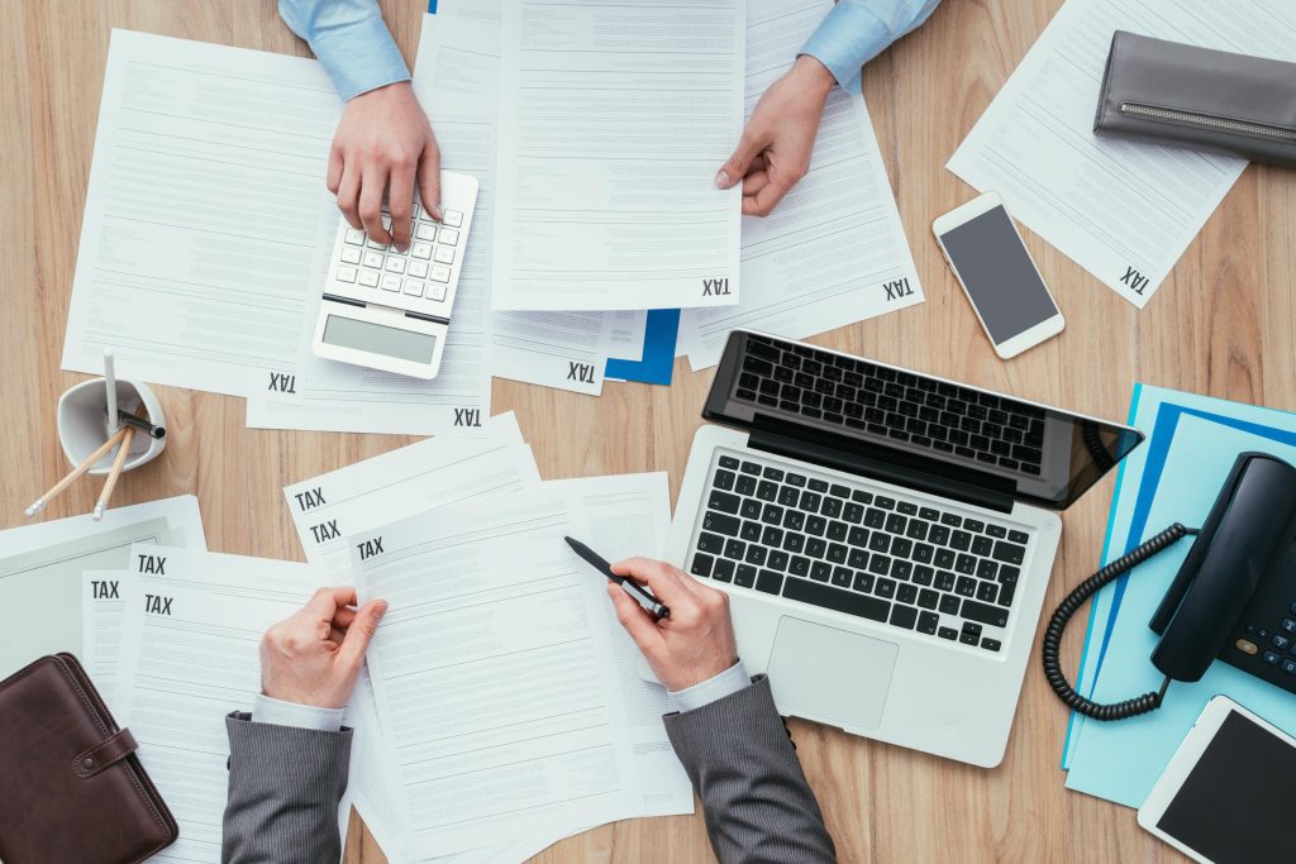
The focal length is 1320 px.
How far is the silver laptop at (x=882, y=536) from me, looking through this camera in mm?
1101 millimeters.

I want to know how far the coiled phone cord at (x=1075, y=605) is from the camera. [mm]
1119 millimeters.

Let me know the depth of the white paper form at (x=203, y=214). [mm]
1120 millimeters.

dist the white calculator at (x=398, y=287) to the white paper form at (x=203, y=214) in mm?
182 millimeters.

